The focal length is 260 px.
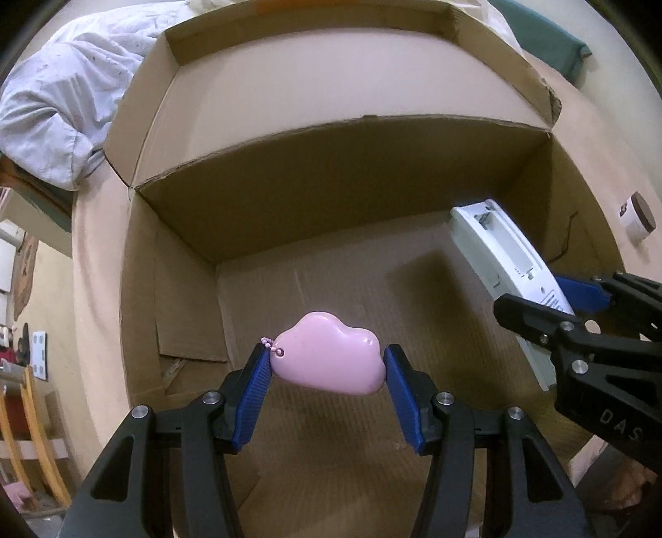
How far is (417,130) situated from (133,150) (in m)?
0.16

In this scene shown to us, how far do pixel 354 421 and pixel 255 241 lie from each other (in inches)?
5.74

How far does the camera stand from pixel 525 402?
0.484 feet

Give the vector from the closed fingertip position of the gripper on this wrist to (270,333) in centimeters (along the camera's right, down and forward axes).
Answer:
(-4.1, 0.2, 4.7)

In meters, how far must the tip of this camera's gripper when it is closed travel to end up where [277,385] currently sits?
0.06

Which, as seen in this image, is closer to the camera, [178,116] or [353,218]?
[178,116]

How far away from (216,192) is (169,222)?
1.47 inches

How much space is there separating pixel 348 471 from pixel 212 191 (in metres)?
0.20

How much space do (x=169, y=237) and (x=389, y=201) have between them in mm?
148

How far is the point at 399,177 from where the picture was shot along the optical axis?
5.87 inches

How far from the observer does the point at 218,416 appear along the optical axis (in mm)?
68

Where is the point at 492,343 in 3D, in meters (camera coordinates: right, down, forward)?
(0.130, 0.049, 0.167)

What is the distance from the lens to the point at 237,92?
0.374 feet

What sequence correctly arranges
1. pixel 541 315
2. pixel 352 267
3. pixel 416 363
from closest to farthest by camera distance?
pixel 541 315 < pixel 416 363 < pixel 352 267

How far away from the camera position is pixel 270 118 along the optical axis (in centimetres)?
10.4

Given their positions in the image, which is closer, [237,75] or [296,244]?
[237,75]

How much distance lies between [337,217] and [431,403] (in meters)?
0.14

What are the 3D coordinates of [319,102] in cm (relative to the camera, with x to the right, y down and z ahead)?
(-0.4, -9.1, 10.7)

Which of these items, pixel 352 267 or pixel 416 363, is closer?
pixel 416 363

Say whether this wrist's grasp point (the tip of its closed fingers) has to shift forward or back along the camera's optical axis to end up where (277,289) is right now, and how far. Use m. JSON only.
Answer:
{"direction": "forward", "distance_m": 0.056}

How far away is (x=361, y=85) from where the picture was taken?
0.11 metres

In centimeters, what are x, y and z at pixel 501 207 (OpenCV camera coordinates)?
(17.2, -7.3, 20.2)

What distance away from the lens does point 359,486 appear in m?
0.14

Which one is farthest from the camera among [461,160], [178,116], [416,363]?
[416,363]

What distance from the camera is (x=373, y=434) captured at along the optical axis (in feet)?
0.50

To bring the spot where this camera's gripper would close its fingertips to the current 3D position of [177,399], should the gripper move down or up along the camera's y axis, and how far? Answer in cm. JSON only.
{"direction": "down", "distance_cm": 2.2}

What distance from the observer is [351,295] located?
18.4cm
